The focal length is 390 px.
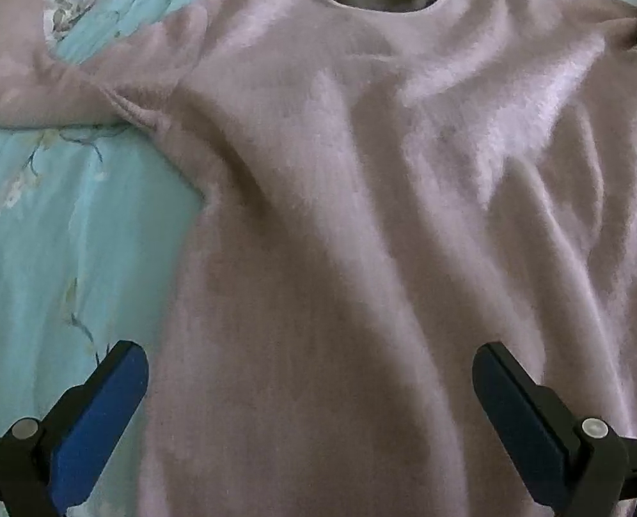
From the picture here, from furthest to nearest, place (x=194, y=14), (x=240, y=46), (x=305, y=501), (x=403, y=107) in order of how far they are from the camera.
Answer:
(x=194, y=14) → (x=240, y=46) → (x=403, y=107) → (x=305, y=501)

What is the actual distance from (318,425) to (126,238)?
0.536 feet

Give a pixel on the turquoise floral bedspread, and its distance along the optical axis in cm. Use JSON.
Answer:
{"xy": [18, 262], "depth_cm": 23.1}

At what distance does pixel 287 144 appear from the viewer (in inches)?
7.89

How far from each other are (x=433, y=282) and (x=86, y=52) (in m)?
0.478

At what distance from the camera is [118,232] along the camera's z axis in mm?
235

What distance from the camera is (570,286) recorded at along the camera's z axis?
0.169 meters

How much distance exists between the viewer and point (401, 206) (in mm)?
183

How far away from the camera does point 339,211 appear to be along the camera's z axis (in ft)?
0.590

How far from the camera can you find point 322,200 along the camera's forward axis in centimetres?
18.2

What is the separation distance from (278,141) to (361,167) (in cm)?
4.7

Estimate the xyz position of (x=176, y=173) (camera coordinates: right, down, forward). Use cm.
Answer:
(-9.8, -5.8, 25.8)

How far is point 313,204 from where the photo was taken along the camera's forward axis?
182 millimetres

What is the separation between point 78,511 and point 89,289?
0.132 m

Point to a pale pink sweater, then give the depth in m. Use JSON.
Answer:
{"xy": [382, 217], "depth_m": 0.180}

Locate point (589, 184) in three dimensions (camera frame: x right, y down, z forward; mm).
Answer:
(168, -43, 201)

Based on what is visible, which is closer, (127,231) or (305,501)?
(305,501)

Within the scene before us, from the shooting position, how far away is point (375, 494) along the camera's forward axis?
144 mm

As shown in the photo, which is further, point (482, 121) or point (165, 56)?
point (165, 56)
